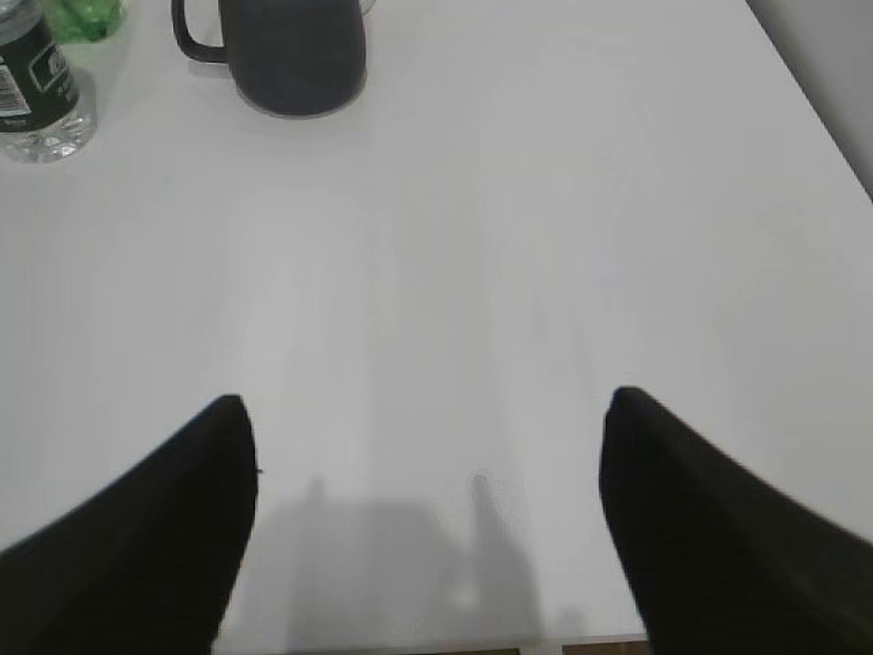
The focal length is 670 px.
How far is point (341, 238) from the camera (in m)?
0.373
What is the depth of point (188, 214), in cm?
37.9
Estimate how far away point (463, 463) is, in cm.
30.1
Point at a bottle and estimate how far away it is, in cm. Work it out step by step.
Location: (47, 122)
Edges: (47, 26), (47, 161)
Apparent span = 161 - 26 = 135 px
Real span ≈ 7.7 cm
Depth = focal length * real span / apparent span = 670 * 7.7 / 135 = 38.2 cm
